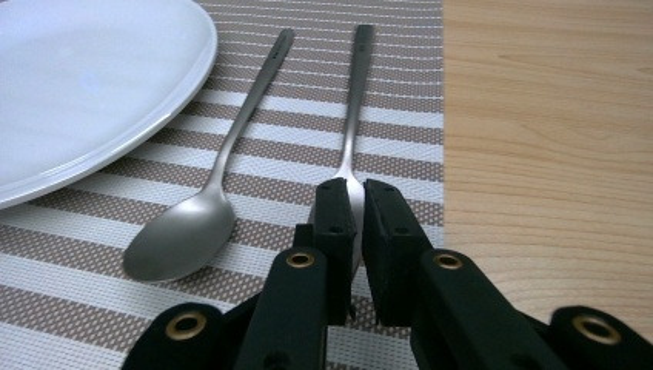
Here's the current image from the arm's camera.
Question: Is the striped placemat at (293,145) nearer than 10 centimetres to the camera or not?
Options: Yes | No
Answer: No

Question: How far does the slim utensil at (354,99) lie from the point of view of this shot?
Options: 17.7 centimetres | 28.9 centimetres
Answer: 17.7 centimetres

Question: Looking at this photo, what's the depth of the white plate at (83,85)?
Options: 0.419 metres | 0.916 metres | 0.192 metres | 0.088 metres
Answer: 0.192 metres

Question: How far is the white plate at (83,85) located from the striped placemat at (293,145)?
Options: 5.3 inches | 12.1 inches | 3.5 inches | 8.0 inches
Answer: 5.3 inches

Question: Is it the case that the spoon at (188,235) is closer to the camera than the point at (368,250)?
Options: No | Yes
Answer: No

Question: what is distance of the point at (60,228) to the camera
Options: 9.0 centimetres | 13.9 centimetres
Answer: 13.9 centimetres

